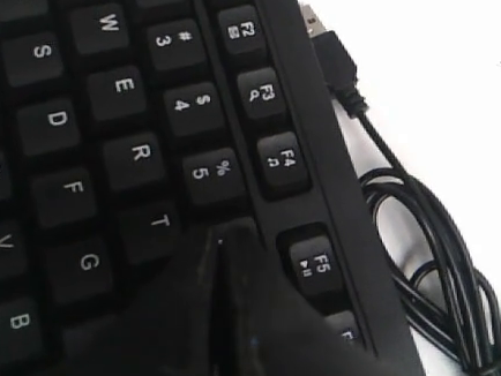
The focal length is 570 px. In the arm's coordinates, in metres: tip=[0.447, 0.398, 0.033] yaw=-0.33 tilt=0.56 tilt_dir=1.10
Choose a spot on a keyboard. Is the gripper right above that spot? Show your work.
Keyboard: at (83, 81)
Spot straight below the gripper: (208, 291)
Gap right in the image ≈ -0.034 m
Gap up in the image ≈ 0.054 m
Image right, in the arm's axes = (cos(yaw), sin(yaw)) = (cos(-0.33), sin(-0.33)) = (0.946, -0.324)
Image up, in the arm's axes = (-sin(yaw), cos(yaw)) = (0.324, 0.946)
Move = gap right · image right + gap up · image up = -0.034 · (0.946, -0.324) + 0.054 · (0.324, 0.946) = (-0.015, 0.062) m
Target = tip + move = (0.447, 0.398) + (-0.015, 0.062) = (0.432, 0.460) m
Length of the move = √((-0.015)² + 0.062²) = 0.064 m
Lined up (within 0.02 m)? 0.064 ≥ 0.02, so no
